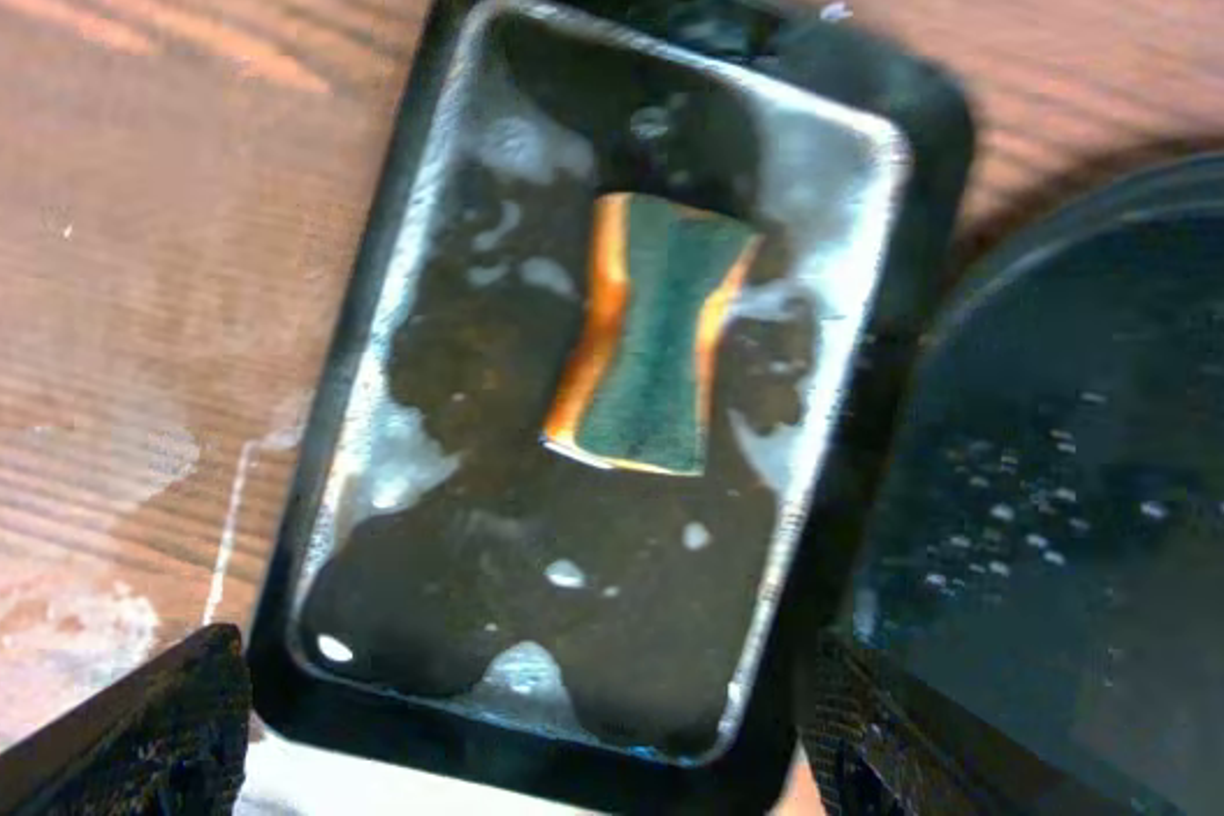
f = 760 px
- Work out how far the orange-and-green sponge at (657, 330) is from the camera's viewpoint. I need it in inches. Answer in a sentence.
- The range from the camera to the orange-and-green sponge at (657, 330) is 9.8 inches.
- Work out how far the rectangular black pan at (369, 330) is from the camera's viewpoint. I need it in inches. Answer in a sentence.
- The range from the camera to the rectangular black pan at (369, 330) is 10.3 inches.
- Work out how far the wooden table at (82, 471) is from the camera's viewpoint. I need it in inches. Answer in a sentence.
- The range from the camera to the wooden table at (82, 471) is 10.3 inches.
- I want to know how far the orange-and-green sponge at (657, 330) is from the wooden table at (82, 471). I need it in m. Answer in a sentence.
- The 3D distance between the orange-and-green sponge at (657, 330) and the wooden table at (82, 471) comes to 0.204 metres.
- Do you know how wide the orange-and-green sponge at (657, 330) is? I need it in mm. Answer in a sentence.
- The orange-and-green sponge at (657, 330) measures 46 millimetres across.
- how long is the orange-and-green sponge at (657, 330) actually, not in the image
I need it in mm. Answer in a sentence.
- A ruler laid along the orange-and-green sponge at (657, 330) would read about 91 millimetres.
